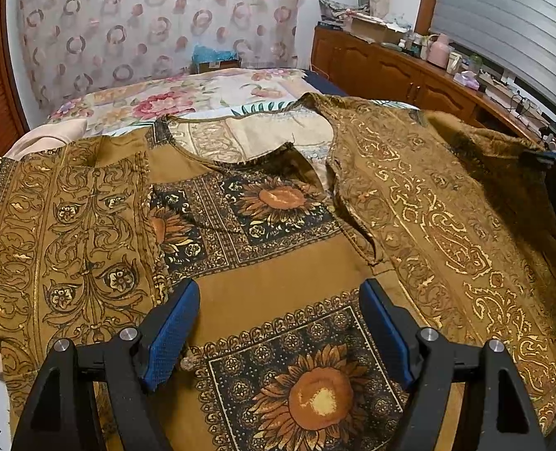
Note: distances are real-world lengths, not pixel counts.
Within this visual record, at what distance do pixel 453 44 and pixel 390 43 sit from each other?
1.548ft

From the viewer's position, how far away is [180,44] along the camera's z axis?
4.493 feet

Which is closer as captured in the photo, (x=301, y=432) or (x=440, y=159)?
(x=301, y=432)

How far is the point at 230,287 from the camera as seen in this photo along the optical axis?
138mm

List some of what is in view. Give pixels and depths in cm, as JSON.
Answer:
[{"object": "golden blouse", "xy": [285, 271], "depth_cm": 14.9}]

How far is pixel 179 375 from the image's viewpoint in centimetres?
10.2

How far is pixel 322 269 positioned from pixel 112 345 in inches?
4.75

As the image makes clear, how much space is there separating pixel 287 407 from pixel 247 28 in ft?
6.707

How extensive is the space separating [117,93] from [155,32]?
0.762 metres

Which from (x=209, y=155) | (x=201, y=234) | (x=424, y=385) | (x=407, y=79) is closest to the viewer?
(x=424, y=385)

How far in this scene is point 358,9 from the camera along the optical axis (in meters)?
1.440

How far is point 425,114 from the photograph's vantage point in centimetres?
32.1

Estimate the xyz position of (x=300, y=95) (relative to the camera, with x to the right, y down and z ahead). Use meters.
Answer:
(0.093, -0.544, 0.980)

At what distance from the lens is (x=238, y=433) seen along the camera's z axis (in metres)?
0.088

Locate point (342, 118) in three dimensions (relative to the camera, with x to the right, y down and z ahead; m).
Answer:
(0.079, -0.130, 0.286)

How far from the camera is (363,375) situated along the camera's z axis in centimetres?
11.2

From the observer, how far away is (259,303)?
0.134 meters

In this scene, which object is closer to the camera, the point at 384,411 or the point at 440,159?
the point at 384,411
